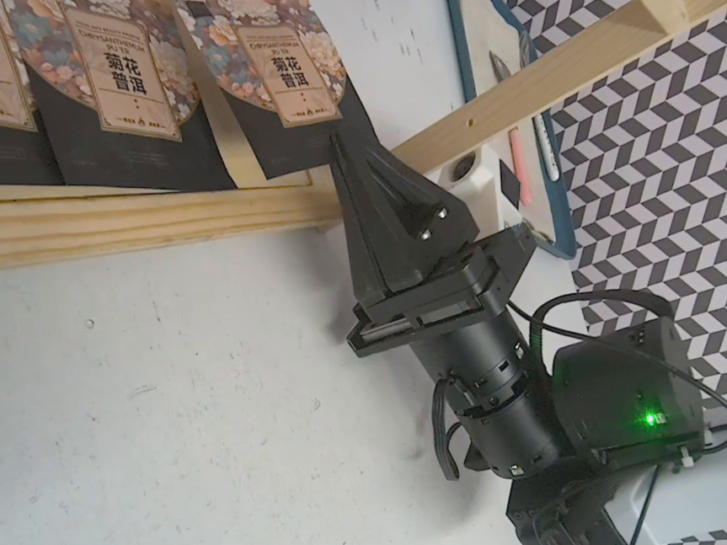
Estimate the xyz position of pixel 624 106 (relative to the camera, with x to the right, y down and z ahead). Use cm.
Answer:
(34.3, -19.8, 75.4)

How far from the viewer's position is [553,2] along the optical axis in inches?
31.73

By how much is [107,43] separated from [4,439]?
0.16m

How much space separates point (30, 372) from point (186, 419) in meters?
0.07

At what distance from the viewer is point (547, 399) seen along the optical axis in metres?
0.31

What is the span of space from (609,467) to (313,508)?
16.3 centimetres

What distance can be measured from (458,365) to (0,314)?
0.20 meters

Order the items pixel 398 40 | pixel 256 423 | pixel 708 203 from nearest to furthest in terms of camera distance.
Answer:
pixel 256 423 < pixel 398 40 < pixel 708 203

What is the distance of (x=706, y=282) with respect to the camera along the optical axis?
70.3cm

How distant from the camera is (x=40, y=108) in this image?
230mm

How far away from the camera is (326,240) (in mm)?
368

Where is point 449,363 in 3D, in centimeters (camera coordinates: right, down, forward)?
(4.7, 4.7, 29.8)

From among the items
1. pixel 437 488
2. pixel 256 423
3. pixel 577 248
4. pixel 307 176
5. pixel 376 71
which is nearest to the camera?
pixel 256 423

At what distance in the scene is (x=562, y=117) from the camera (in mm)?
800

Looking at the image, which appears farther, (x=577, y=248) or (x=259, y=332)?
(x=577, y=248)

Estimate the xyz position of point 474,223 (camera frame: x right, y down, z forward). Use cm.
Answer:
(6.8, -2.5, 34.2)

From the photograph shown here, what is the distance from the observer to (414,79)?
0.54 meters

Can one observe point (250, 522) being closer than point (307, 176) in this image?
Yes

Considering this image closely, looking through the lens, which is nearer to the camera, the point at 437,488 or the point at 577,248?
the point at 437,488

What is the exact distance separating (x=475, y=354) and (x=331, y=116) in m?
0.14

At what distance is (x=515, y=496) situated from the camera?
1.067 feet

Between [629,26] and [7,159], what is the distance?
252 millimetres

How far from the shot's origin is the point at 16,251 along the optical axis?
212 millimetres
